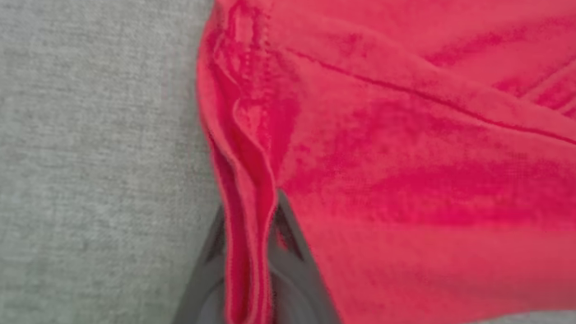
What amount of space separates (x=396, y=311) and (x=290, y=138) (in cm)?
5.3

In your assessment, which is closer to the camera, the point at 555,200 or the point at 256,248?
the point at 256,248

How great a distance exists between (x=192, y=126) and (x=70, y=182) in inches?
1.37

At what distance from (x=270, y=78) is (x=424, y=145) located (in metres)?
0.049

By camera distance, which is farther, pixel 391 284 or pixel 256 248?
pixel 391 284

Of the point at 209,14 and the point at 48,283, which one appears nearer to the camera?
the point at 48,283

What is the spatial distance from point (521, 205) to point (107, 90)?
0.416ft

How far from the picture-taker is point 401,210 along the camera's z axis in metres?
0.117

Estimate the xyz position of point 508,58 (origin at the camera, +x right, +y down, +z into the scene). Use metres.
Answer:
(0.079, -0.037, 0.149)

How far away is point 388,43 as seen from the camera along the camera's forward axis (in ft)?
0.431

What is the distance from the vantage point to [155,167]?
4.17 inches

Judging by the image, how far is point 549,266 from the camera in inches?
4.64

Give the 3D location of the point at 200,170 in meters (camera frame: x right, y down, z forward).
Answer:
(-0.024, 0.002, 0.108)

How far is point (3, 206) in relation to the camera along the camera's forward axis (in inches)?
3.71

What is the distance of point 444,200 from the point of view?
120mm

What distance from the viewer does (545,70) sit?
0.150 m

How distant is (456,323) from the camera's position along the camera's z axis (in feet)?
0.363

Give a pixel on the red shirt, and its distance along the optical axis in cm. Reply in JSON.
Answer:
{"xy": [480, 135], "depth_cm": 12.5}
